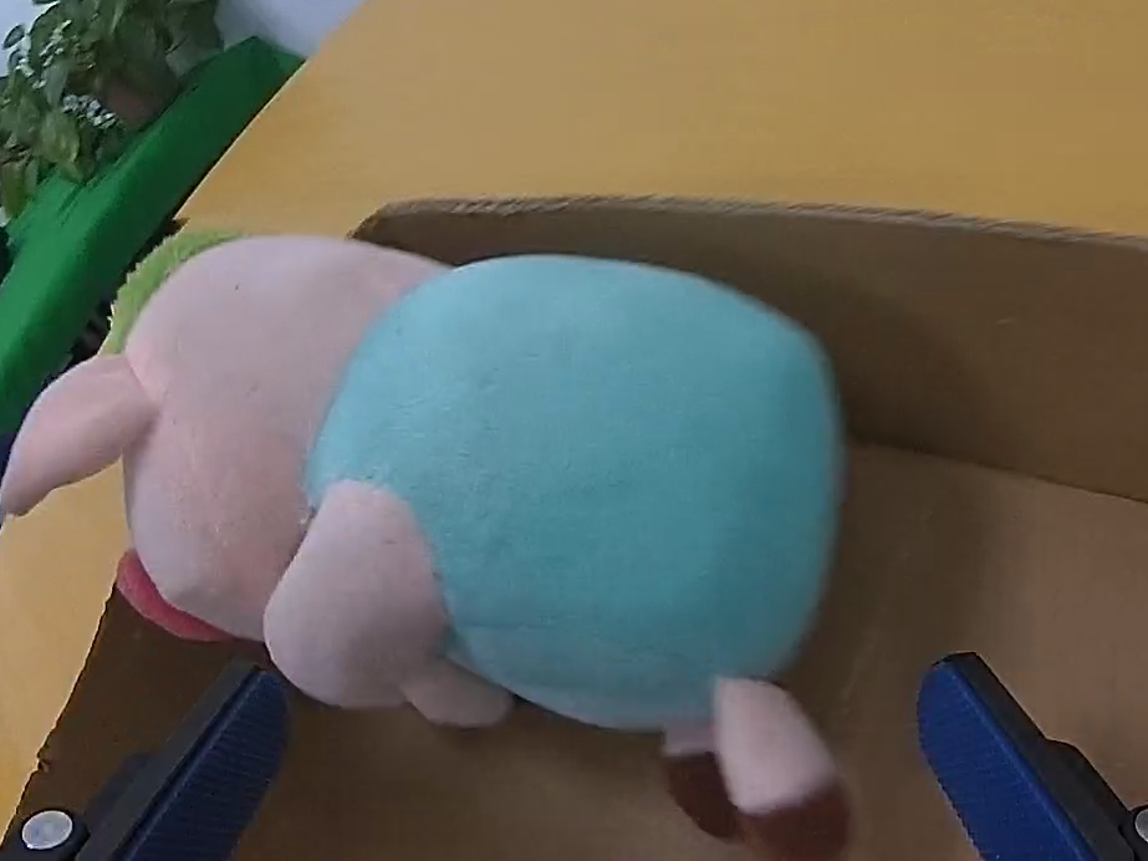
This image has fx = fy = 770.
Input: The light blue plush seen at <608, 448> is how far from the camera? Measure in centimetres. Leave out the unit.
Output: 12.6
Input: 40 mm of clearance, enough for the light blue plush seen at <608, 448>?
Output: no
